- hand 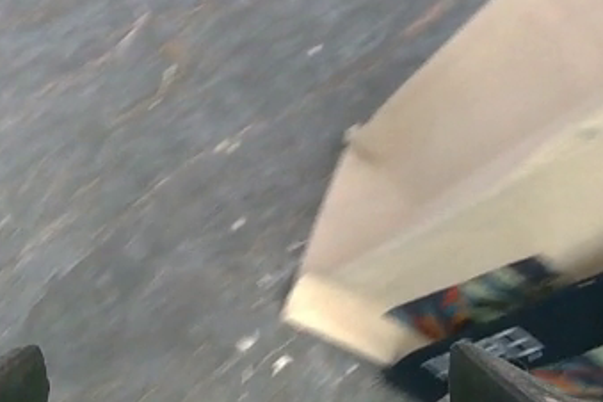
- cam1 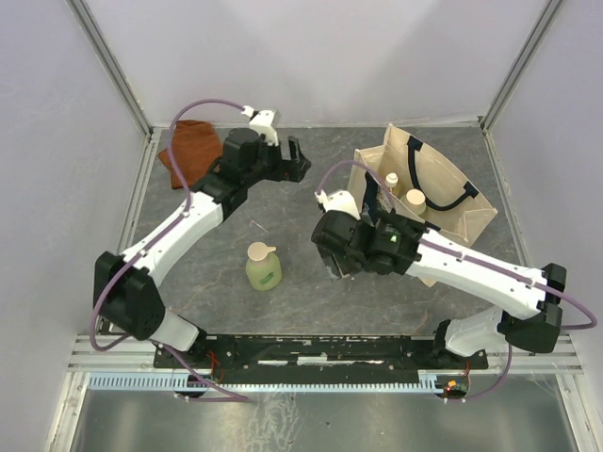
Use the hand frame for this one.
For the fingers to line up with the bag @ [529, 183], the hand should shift 10.8 centimeters right.
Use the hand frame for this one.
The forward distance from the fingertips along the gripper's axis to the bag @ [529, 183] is 11.3 centimeters.
